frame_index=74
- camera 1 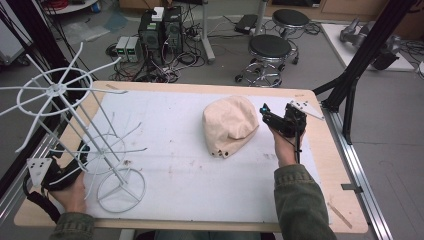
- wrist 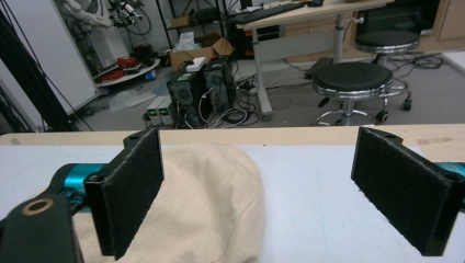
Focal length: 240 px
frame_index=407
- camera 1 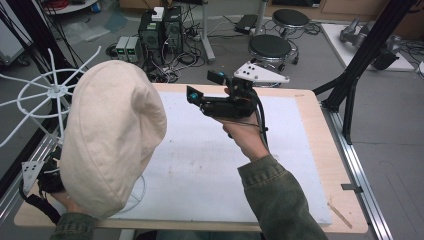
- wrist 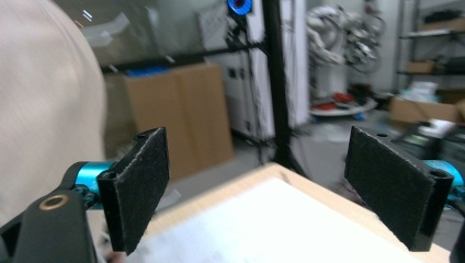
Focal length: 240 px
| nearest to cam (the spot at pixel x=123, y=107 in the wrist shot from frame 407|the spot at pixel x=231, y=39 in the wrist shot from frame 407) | the spot at pixel x=231, y=39 in the wrist shot from frame 407 |
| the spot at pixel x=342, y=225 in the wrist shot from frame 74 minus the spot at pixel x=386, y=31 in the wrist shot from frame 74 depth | -1215 millimeters |
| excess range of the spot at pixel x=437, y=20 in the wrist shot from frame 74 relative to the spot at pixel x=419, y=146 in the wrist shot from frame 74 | 1771 millimeters |
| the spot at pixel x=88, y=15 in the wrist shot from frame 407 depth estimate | 2362 millimeters |
